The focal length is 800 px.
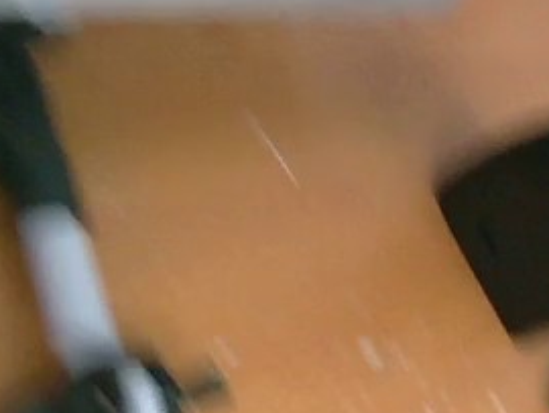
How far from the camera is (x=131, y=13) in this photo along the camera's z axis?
394 mm

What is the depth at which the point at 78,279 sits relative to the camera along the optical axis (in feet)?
0.925

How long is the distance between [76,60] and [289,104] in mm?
109

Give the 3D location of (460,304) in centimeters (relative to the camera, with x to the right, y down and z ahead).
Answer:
(9.8, 5.1, 41.1)

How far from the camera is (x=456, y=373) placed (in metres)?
0.386

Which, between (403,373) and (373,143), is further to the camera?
(373,143)

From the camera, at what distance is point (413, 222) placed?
16.62 inches

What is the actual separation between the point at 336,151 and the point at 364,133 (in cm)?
2.8

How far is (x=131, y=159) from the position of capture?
35.3 cm

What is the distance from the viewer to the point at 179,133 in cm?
37.3

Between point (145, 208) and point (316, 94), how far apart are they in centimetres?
13.1

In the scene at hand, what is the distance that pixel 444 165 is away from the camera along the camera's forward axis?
0.459 meters

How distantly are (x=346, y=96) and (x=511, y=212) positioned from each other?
114 mm

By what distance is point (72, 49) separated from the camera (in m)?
0.366

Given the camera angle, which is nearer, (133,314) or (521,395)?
(133,314)

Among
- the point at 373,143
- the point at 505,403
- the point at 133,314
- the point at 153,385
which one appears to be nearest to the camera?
the point at 153,385

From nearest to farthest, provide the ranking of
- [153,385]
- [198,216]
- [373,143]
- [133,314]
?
[153,385] < [133,314] < [198,216] < [373,143]

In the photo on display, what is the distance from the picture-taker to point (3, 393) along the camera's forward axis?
0.282m

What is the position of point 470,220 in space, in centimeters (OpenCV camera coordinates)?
(10.6, 0.8, 42.0)

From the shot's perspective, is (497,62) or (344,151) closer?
(344,151)

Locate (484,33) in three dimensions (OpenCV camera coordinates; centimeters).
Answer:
(15.1, -12.4, 55.6)

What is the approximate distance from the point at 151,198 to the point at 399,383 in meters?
0.139

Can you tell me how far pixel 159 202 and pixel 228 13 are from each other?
13.0 cm
